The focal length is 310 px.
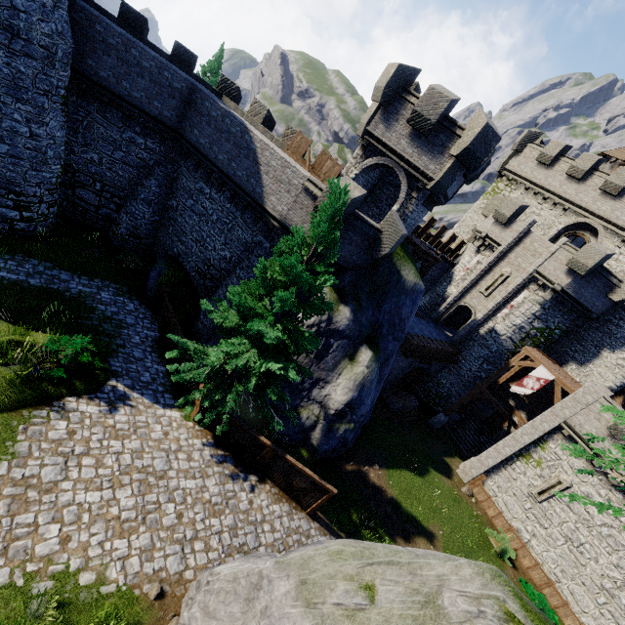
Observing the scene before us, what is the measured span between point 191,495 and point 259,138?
1552 cm

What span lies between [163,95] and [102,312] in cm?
1168

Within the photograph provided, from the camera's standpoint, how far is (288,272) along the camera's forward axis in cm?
1090

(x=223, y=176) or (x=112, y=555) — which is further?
(x=223, y=176)

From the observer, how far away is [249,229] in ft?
56.9

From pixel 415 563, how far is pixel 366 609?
1.19 m

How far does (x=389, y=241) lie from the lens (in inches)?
613

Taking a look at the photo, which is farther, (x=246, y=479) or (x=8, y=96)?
(x=8, y=96)

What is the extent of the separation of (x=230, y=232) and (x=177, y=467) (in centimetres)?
1231

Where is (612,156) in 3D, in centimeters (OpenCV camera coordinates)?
(3132, -1625, 3259)

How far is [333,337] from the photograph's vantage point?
53.1 ft

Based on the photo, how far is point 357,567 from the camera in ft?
20.2

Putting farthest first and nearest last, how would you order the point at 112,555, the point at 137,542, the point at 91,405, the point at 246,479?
the point at 246,479 > the point at 91,405 > the point at 137,542 > the point at 112,555

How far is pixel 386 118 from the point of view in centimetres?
1669

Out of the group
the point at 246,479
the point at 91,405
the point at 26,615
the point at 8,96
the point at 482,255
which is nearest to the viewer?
the point at 26,615

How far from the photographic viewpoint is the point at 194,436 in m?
11.7

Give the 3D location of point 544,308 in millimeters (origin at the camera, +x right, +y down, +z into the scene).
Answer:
(17604, -334, 23719)

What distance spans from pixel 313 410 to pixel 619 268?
1014 inches

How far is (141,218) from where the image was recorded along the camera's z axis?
19.1 m

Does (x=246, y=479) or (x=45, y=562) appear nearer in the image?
(x=45, y=562)

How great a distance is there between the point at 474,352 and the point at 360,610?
964 inches

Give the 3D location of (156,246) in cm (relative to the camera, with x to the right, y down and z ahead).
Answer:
(-1030, -436, 2066)

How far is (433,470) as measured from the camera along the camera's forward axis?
72.1 ft
